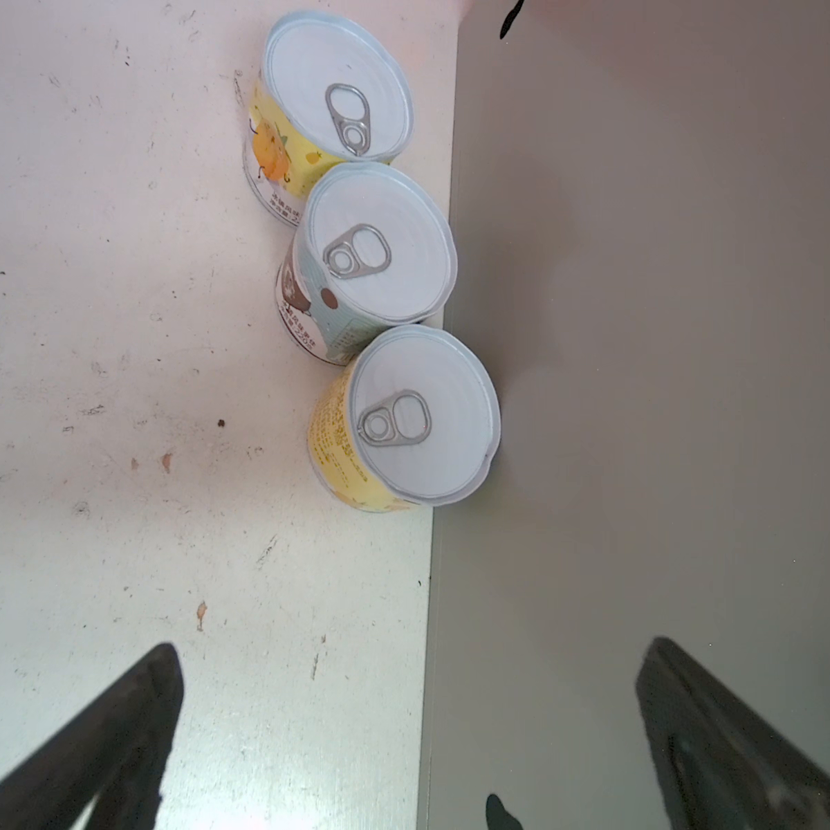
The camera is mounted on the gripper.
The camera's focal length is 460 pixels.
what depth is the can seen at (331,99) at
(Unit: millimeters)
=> The can seen at (331,99) sits about 216 mm away.
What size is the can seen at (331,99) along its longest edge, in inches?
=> 3 in or so.
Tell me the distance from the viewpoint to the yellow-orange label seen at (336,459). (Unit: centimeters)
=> Estimated at 21 cm.
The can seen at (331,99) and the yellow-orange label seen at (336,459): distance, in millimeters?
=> They're about 156 mm apart.
